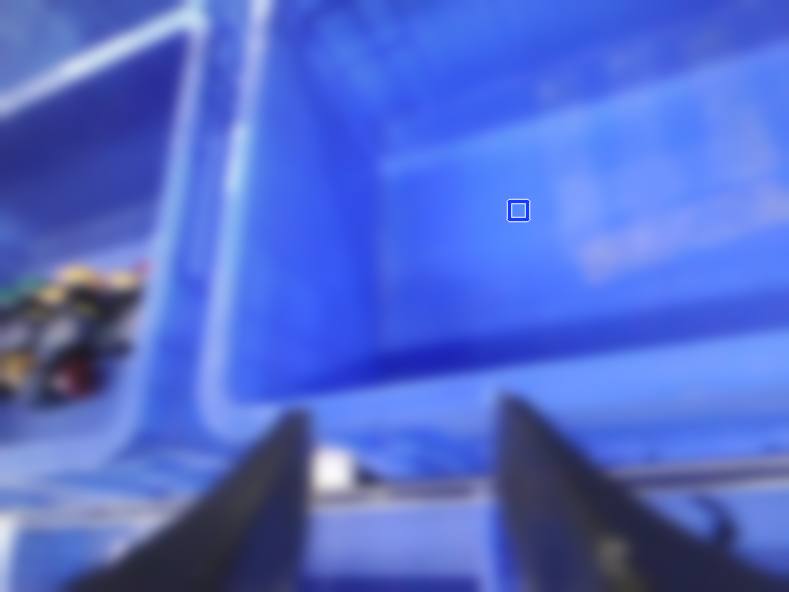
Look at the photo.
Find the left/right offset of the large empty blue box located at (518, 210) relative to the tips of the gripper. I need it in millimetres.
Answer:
right: 90 mm
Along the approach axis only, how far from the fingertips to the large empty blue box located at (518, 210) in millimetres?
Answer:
326 mm
